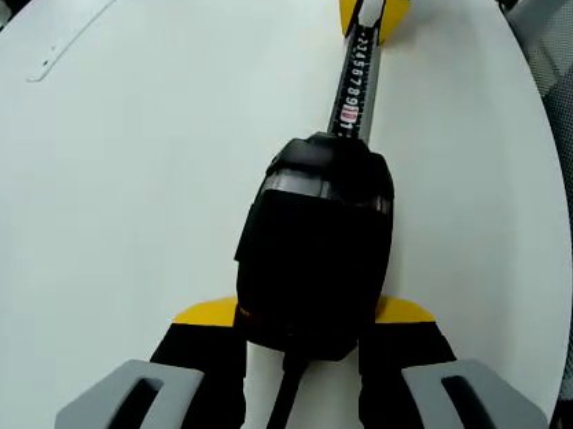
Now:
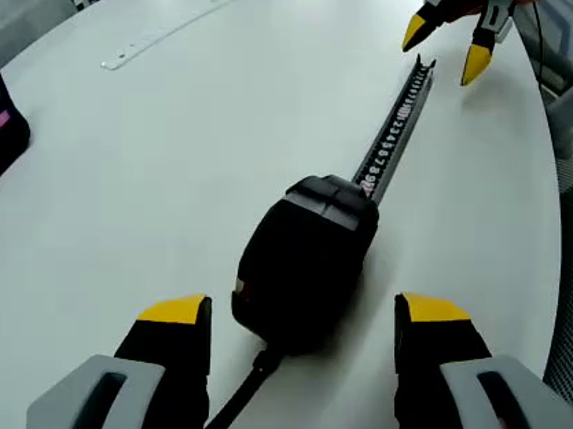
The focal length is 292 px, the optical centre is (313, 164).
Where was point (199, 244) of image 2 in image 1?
[177, 248]
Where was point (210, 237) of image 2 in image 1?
[186, 236]
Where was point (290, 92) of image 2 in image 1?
[231, 51]
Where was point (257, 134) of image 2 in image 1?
[206, 104]
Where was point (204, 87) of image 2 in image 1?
[136, 69]
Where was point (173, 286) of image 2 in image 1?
[165, 304]
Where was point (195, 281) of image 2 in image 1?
[186, 291]
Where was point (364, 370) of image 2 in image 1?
hidden
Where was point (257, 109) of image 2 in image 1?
[199, 77]
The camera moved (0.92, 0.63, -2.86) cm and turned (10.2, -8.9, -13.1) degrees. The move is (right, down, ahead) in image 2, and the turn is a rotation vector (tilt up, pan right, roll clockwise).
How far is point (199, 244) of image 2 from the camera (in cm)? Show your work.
Match in image 1: (177, 248)
Lens distortion: too large to triangulate
Estimated depth ≈ 19.5 cm
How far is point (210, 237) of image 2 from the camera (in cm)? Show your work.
Match in image 1: (186, 236)
Lens distortion: too large to triangulate
Estimated depth ≈ 20.0 cm
